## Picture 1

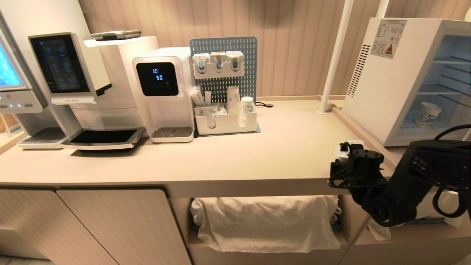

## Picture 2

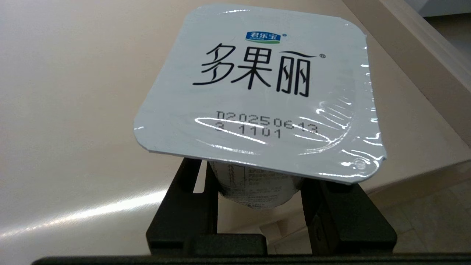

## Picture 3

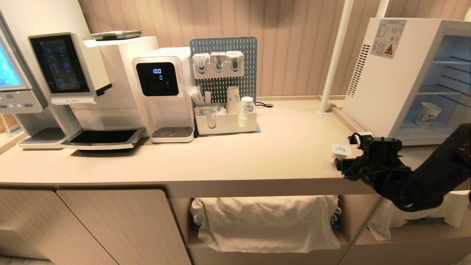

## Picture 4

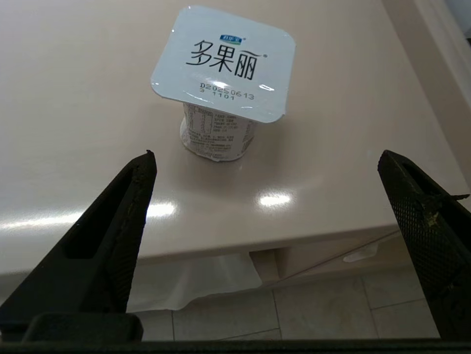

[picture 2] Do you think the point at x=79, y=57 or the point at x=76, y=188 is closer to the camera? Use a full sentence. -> Of the point at x=79, y=57 and the point at x=76, y=188, the one in front from the camera's view is the point at x=76, y=188.
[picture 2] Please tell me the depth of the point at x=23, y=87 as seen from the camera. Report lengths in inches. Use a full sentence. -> The point at x=23, y=87 appears at a camera distance of 7.1 in.
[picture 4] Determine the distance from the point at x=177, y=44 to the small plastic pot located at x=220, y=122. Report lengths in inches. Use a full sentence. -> From the point at x=177, y=44 to the small plastic pot located at x=220, y=122 it is 1.7 in.
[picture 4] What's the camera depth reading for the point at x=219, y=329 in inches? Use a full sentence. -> The camera is separated from the point at x=219, y=329 by 38.4 in.
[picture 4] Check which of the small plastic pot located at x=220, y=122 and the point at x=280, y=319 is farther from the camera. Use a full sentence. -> Between the small plastic pot located at x=220, y=122 and the point at x=280, y=319, the more distant from the lens is the point at x=280, y=319.
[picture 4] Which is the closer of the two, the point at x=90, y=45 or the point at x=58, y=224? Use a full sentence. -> Depth-wise, of the point at x=90, y=45 and the point at x=58, y=224, the nearer is the point at x=58, y=224.
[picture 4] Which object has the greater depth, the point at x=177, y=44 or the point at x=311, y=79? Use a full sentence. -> Of the point at x=177, y=44 and the point at x=311, y=79, the one with the larger depth is the point at x=311, y=79.
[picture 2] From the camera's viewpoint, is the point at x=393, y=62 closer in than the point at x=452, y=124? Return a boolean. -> False
